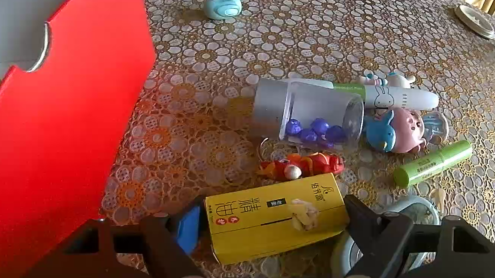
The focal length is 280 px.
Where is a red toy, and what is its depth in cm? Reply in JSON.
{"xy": [315, 164], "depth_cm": 17.0}
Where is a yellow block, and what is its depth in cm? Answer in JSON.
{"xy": [250, 222], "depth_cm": 12.4}
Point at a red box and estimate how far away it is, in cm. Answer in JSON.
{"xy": [51, 128], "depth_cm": 10.3}
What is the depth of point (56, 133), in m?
0.107
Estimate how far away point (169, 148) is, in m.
0.183
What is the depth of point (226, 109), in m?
0.207
